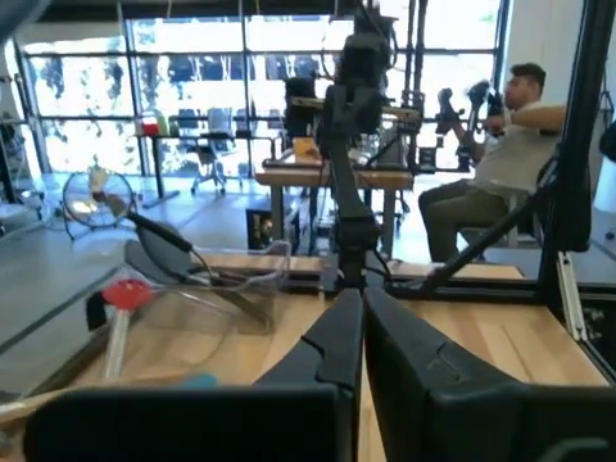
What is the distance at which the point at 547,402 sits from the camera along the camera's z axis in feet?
0.112

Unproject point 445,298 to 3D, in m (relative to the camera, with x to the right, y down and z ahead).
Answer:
(0.257, 0.126, 0.762)

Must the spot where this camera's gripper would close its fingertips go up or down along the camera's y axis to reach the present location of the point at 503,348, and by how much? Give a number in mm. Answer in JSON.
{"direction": "down", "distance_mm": 159}

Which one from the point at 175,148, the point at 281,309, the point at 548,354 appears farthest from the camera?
the point at 175,148

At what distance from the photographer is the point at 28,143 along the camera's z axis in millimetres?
4692

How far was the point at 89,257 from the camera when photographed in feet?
10.740

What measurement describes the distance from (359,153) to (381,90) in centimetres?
154.0

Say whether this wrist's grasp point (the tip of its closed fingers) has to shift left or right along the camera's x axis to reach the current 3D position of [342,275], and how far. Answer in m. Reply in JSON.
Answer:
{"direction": "right", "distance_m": 0.050}

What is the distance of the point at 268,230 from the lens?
2.674 m

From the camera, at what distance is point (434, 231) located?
7.477ft

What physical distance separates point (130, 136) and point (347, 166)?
4638 mm

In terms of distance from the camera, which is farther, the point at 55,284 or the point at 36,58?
the point at 36,58

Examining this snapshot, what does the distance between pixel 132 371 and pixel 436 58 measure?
4.542m

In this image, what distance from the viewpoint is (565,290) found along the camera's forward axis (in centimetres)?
67.4

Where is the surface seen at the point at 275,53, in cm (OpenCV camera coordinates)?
(-34.9, -191.2, 450.0)

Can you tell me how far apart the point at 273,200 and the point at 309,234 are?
0.765 meters

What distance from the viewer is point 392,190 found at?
1.943 metres

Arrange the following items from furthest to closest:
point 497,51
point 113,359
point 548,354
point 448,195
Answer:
point 497,51 → point 448,195 → point 548,354 → point 113,359

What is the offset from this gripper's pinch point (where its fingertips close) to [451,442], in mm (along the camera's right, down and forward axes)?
(3, 6, -58)

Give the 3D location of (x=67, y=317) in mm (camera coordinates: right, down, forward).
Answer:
(-1362, 492, 2395)

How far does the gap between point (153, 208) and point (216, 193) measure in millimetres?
768

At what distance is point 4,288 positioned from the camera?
9.100 ft

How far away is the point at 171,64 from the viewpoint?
464.0cm

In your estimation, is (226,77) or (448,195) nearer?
(448,195)

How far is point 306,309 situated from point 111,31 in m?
5.006

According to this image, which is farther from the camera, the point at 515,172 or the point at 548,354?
the point at 515,172

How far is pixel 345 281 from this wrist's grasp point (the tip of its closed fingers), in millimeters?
681
